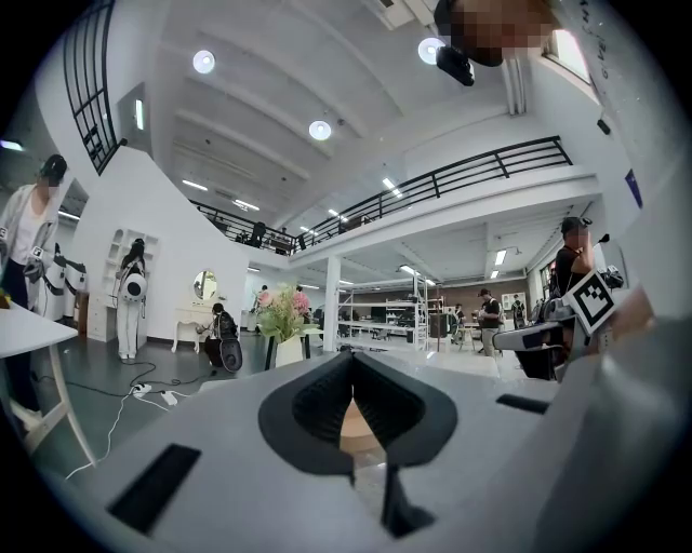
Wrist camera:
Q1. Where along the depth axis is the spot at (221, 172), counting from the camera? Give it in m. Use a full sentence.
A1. In this image, the depth of the spot at (221, 172) is roughly 4.50 m.

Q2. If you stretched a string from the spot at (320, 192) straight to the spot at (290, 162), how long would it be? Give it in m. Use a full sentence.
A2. As the crow flies, the spot at (320, 192) to the spot at (290, 162) is 1.57 m.

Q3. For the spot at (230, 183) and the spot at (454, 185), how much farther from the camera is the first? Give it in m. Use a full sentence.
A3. The difference in camera distance, the spot at (230, 183) minus the spot at (454, 185), is 2.63 m.

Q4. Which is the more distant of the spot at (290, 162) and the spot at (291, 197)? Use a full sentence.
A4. From the camera's viewpoint, the farther of the spot at (290, 162) and the spot at (291, 197) is the spot at (291, 197).

